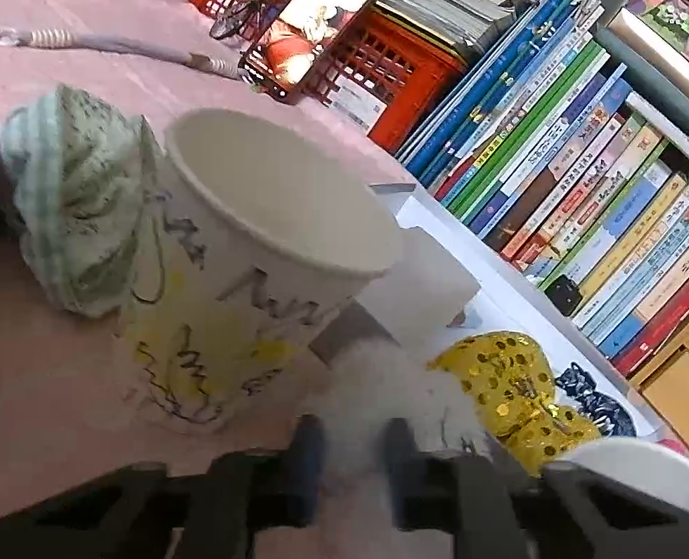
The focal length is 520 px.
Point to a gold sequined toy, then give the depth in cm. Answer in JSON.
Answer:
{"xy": [513, 390], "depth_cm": 25.0}

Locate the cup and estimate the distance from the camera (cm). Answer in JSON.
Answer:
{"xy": [246, 278], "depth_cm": 12.2}

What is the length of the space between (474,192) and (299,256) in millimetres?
495

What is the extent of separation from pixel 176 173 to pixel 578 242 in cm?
52.6

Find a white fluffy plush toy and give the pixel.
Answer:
[387, 383]

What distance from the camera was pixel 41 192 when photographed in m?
0.144

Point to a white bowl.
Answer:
[640, 475]

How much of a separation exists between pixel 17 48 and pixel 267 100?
257 mm

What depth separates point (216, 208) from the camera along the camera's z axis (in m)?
0.115

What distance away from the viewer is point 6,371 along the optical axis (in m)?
0.141

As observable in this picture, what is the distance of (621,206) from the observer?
520 millimetres

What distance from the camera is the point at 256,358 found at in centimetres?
14.4

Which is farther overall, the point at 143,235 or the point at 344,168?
the point at 344,168

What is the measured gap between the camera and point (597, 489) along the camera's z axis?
0.075 metres

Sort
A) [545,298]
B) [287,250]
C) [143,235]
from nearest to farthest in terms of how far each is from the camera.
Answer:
[287,250] → [143,235] → [545,298]

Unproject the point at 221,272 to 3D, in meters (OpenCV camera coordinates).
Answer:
(-0.029, -0.002, 0.123)

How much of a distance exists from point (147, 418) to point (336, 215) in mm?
92

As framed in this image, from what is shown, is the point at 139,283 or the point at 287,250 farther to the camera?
the point at 139,283

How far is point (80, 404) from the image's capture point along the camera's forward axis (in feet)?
0.495

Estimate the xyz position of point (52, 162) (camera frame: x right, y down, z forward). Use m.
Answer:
(-0.092, -0.038, 0.145)

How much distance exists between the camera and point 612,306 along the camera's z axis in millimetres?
544
